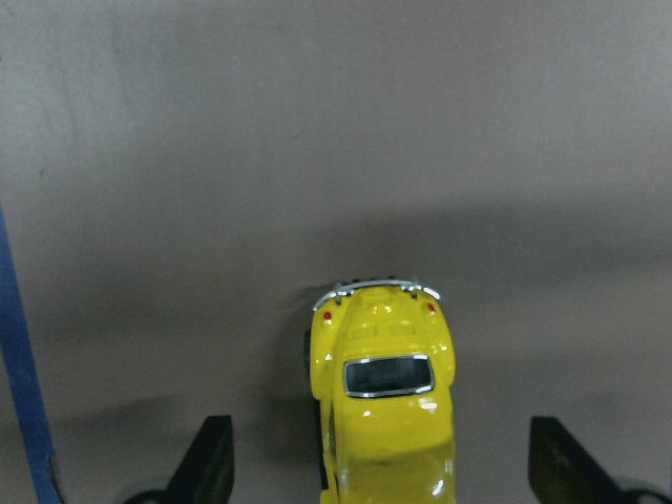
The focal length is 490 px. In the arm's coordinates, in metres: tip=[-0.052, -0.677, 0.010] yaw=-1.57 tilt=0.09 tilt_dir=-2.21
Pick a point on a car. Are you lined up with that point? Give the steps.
Car: at (379, 341)
Going straight down, the gripper lands at: (376, 428)
Gap right in the picture ≈ 0.000 m
Gap up in the picture ≈ 0.033 m
Picture right, in the arm's axes = (cos(yaw), sin(yaw)) = (cos(-1.57), sin(-1.57)) = (0.001, -1.000)
Picture up, in the arm's axes = (-sin(yaw), cos(yaw)) = (1.000, 0.001)
Move = gap right × picture right + gap up × picture up = 0.000 × (0.001, -1.000) + 0.033 × (1.000, 0.001) = (0.033, 0.000) m
New position = tip + move = (-0.052, -0.677) + (0.033, 0.000) = (-0.019, -0.677) m
Length of the move = √(0.033² + 0.000²) = 0.033 m
Lined up (within 0.02 m)? 0.033 ≥ 0.02, so no
